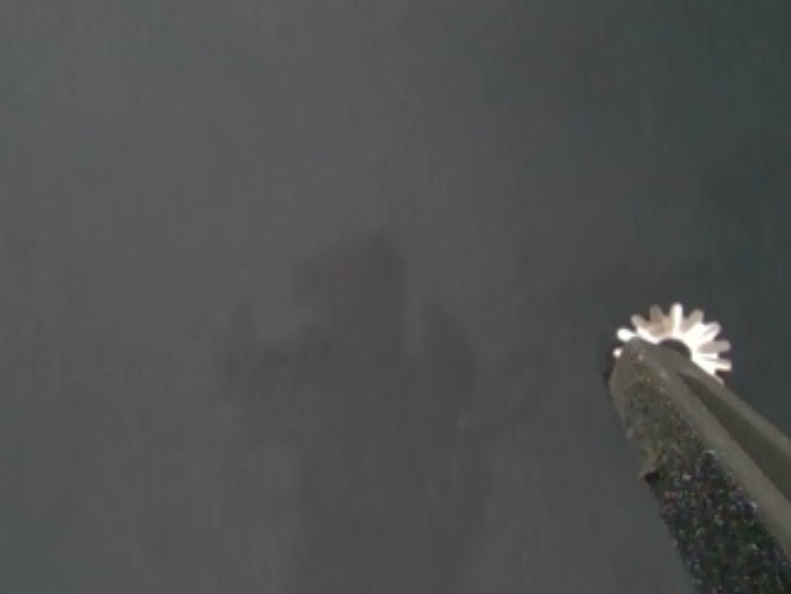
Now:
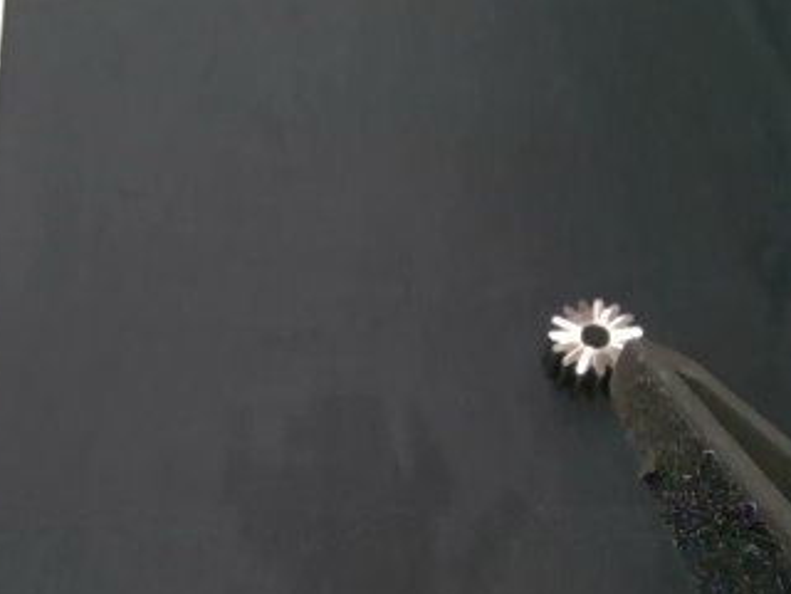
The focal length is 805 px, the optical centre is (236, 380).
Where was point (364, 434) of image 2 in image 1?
[391, 476]
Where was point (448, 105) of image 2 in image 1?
[474, 36]
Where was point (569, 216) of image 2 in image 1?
[632, 182]
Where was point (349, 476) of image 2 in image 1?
[376, 529]
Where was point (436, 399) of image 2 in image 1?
[475, 429]
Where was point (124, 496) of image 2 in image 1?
[117, 559]
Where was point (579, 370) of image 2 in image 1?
hidden
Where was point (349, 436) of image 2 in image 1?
[374, 479]
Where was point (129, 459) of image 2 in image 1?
[119, 513]
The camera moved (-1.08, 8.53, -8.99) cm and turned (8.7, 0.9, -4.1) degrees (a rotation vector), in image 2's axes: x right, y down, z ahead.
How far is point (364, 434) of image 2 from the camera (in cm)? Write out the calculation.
Match in image 1: (391, 476)
Lens distortion: small
Without the rotation = (391, 476) rotated by (-8.7, -0.9, 4.1) degrees = (371, 614)
Shift in y = 614 - 434 = 180 px
Pixels from centre = 614 - 380 = 234 px
Depth = (focal length * move down - pixels from centre * move ahead) / shift = (805 * 8.53 - 234 * (-8.99)) / 180 = (6866.65 - (-2103.66)) / 180 = 8970.31 / 180 = 49.8 cm
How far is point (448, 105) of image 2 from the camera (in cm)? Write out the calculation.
Match in image 1: (474, 36)
Lens distortion: small
Without the rotation = (474, 36) rotated by (-8.7, -0.9, 4.1) degrees = (467, 190)
Shift in y = 190 - 105 = 85 px
Pixels from centre = 190 - 380 = -190 px
Depth = (focal length * move down - pixels from centre * move ahead) / shift = (805 * 8.53 - (-190) * (-8.99)) / 85 = (6866.65 - 1708.1) / 85 = 5158.55 / 85 = 60.7 cm
